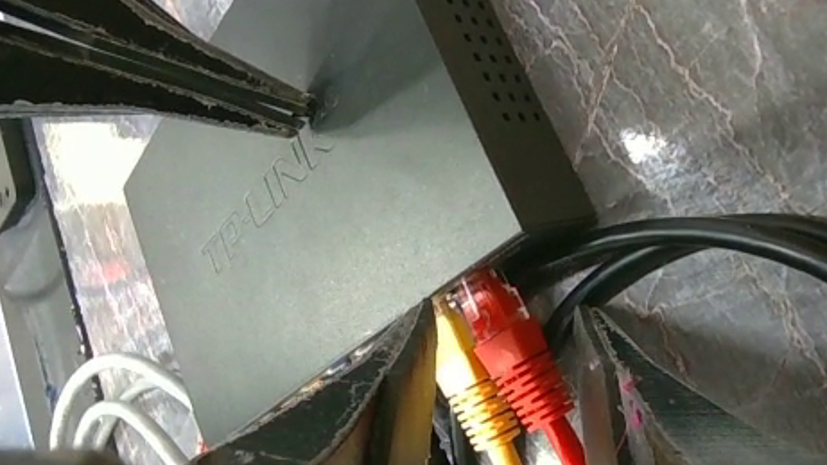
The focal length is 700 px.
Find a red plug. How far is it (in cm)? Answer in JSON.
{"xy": [512, 349], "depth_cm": 15.0}
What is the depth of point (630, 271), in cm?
14.5
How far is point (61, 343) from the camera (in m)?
0.386
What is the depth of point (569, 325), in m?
0.155
